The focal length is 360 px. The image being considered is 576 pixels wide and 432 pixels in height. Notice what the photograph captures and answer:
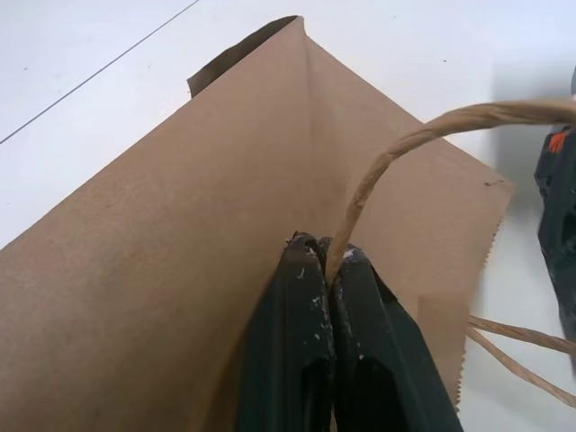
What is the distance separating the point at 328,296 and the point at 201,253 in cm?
3.3

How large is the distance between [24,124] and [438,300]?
0.969ft

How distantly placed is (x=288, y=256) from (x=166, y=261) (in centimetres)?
2.8

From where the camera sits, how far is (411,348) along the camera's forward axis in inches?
2.40

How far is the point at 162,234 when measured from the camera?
0.271ft

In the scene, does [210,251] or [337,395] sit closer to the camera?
[337,395]

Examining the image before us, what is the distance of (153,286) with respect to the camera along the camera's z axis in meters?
0.08

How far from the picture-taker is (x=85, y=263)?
7.4cm

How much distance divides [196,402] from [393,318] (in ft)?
0.14

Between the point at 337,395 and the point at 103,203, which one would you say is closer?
the point at 337,395

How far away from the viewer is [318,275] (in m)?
0.07

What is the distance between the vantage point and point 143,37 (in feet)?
1.05

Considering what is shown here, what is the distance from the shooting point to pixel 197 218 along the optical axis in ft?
0.29

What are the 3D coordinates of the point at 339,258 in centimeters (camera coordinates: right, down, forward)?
(1.1, 0.9, 7.6)

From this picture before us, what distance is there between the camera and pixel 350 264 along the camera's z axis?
7.4cm

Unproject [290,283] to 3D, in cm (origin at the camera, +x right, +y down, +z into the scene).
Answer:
(0.0, 1.3, 6.9)

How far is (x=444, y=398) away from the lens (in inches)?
2.21

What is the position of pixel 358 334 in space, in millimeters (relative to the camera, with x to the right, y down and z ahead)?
(12, 20, 60)

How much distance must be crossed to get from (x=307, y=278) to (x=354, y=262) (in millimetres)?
11

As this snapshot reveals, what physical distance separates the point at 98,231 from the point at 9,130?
0.24 m
